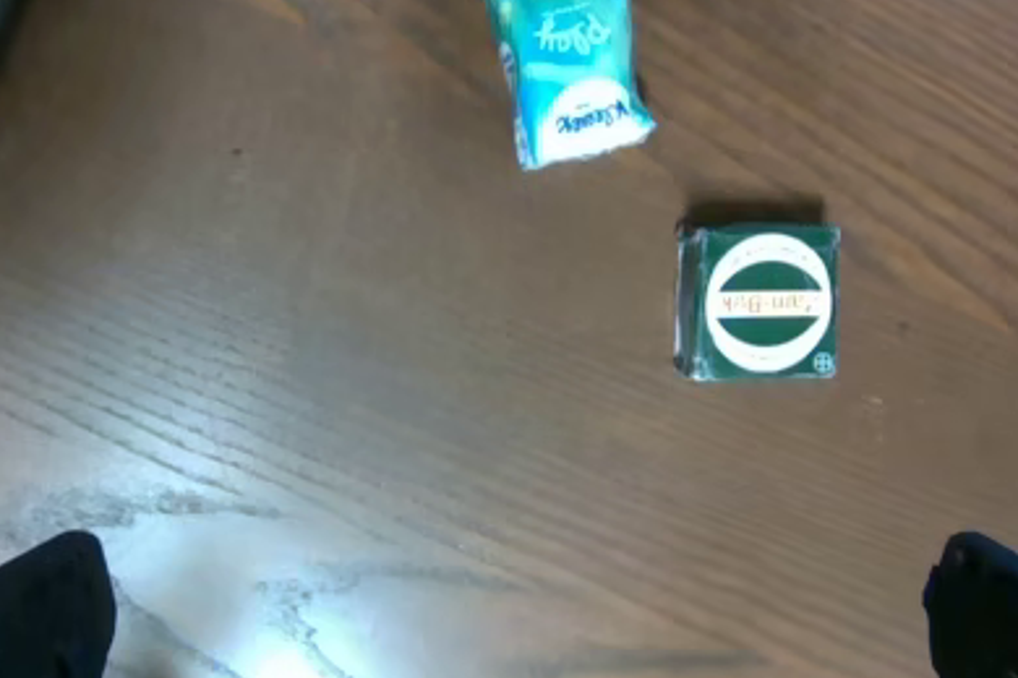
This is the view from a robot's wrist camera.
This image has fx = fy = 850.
depth at the small green box (cm) = 34.2
breadth of the small green box (cm) = 6.7
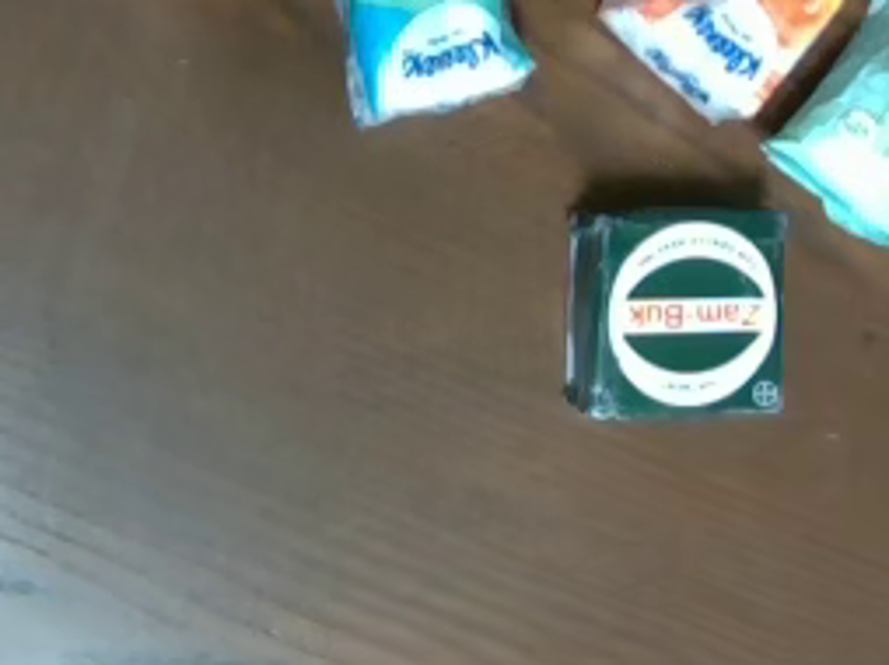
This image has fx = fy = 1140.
depth at the dark-green box (cm) = 34.0
breadth of the dark-green box (cm) = 6.6
